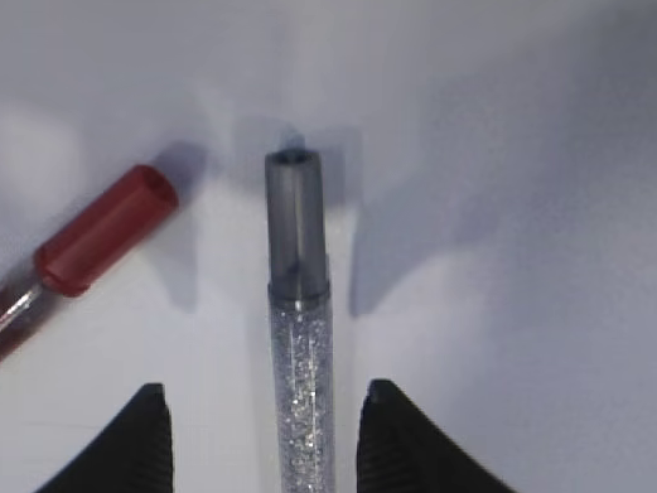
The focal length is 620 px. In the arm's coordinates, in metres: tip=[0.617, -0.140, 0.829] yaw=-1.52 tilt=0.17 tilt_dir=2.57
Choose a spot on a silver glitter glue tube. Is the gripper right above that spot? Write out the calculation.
Silver glitter glue tube: at (299, 409)
Where the gripper would land: (269, 329)
Error right in the image ~ 0.008 m
Error up in the image ~ -0.019 m
Image right, in the arm's axes = (cos(yaw), sin(yaw)) = (cos(-1.52), sin(-1.52)) = (0.051, -0.999)
Image up, in the arm's axes = (-sin(yaw), cos(yaw)) = (0.999, 0.051)
Move = error right * image right + error up * image up = 0.008 * (0.051, -0.999) + (-0.019) * (0.999, 0.051) = (-0.019, -0.009) m
Goal = tip + move = (0.617, -0.140) + (-0.019, -0.009) = (0.598, -0.149) m
Distance to move = sqrt((-0.019)**2 + (-0.009)**2) = 0.021 m
Lined up (within 0.02 m)? 0.021 >= 0.02, so no
